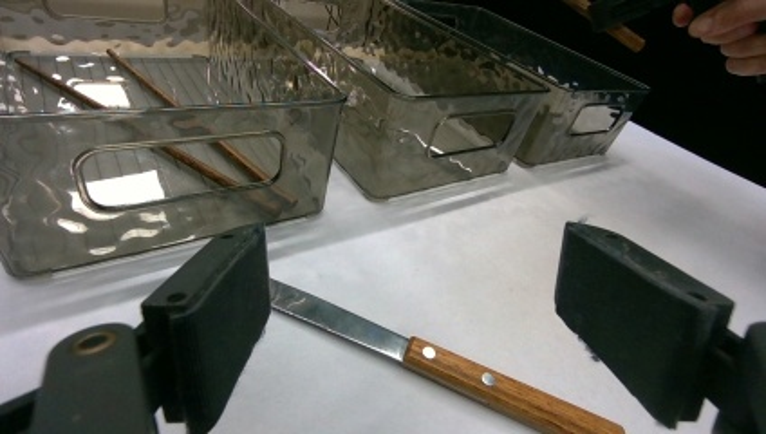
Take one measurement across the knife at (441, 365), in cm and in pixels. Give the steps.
Actual size ≈ 1.3 cm
Edges: (436, 379), (448, 351)
Size in the image = √((448 - 436)² + (379 - 351)²) = 30 px
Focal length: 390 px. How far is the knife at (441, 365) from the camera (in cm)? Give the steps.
Distance = focal length × actual size / size in the image = 390 × 1.3 / 30 = 16.9 cm
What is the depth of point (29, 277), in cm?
16.5
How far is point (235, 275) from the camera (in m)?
0.078
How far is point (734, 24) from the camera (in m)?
0.287
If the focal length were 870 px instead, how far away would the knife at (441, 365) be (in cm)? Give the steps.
Distance = focal length × actual size / size in the image = 870 × 1.3 / 30 = 37.7 cm
